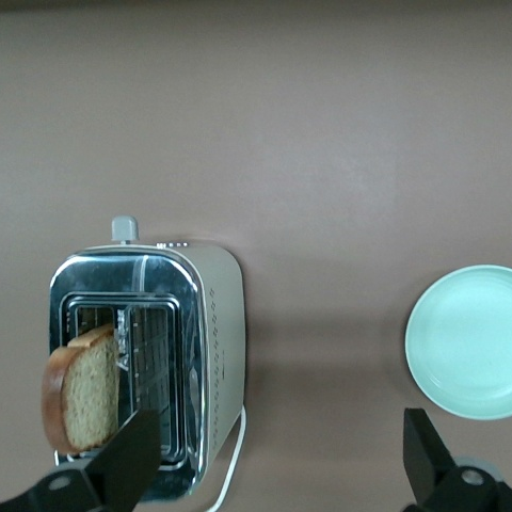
TCP to the toaster along tool axis (cm):
21.6
the mint-green plate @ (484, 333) horizontal offset from tool tip (cm; use signs: + is right):
23.8
forward reach from the fingertips to the mint-green plate (cm):
36.8
the slice distance along gripper axis (cm):
19.2
